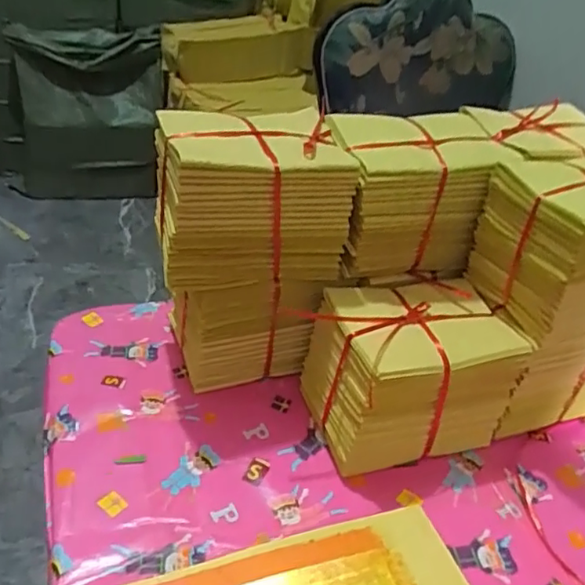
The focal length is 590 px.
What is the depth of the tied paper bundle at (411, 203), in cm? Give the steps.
Edges: (350, 154), (519, 154)
Physical size ~ 17.2 cm
Size in the image = 519 - 350 = 169 px
Depth = focal length * physical size / size in the image = 590 * 17.2 / 169 = 60.0 cm
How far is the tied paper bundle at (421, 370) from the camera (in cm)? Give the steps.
Edges: (304, 360), (529, 360)
Physical size ~ 22.1 cm
Size in the image = 529 - 304 = 225 px
Depth = focal length * physical size / size in the image = 590 * 22.1 / 225 = 58.0 cm
